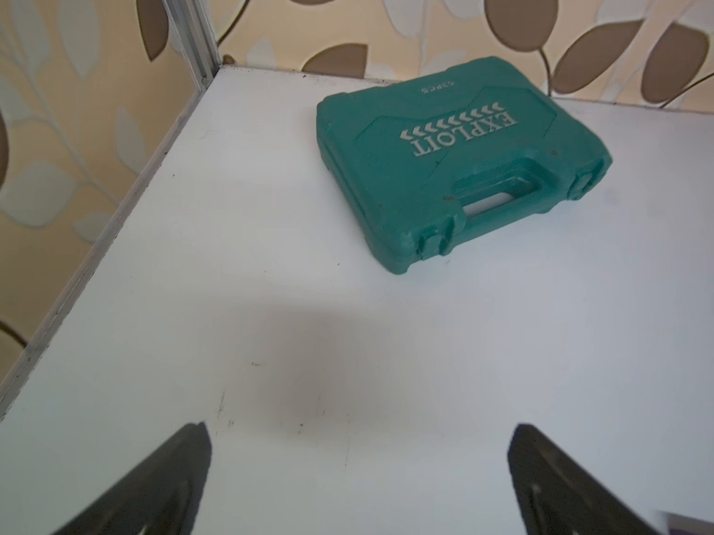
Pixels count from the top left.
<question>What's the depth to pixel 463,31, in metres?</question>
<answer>The depth is 0.403 m.</answer>
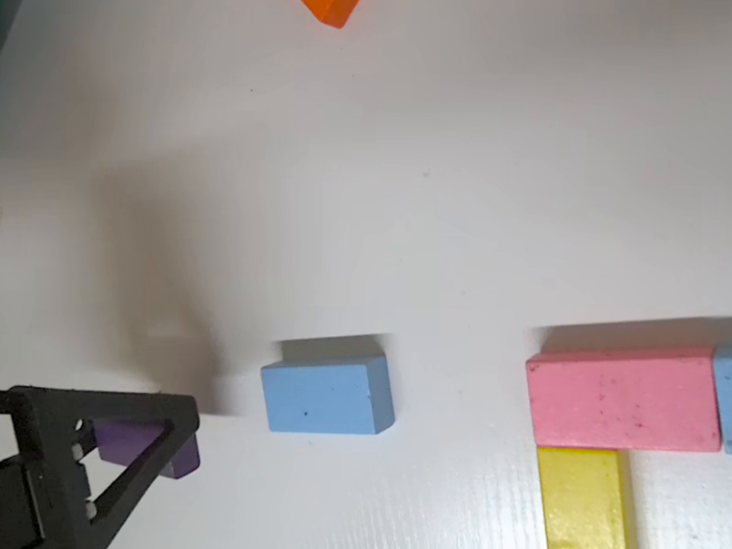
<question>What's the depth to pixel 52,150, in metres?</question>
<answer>The depth is 0.373 m.</answer>
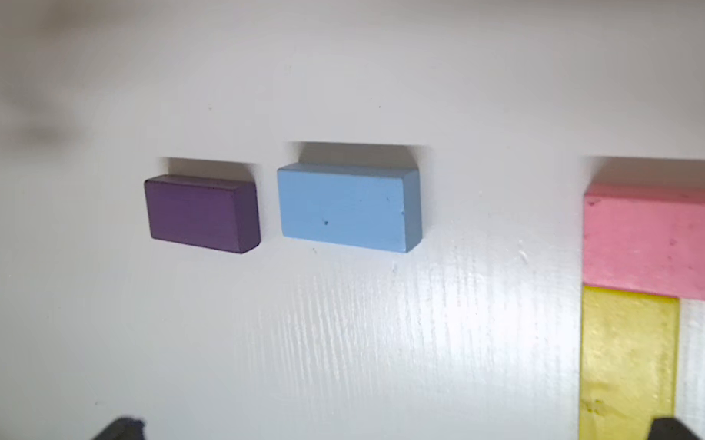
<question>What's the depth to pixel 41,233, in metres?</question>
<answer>The depth is 0.338 m.</answer>
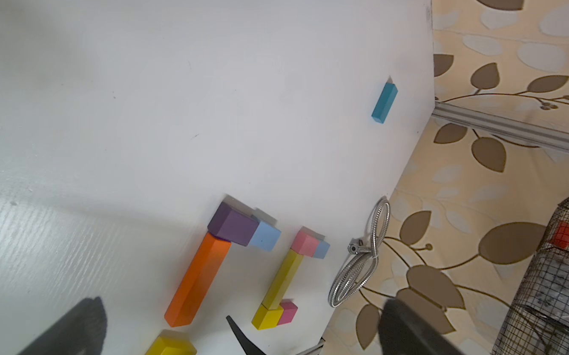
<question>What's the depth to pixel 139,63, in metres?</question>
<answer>The depth is 0.164 m.</answer>
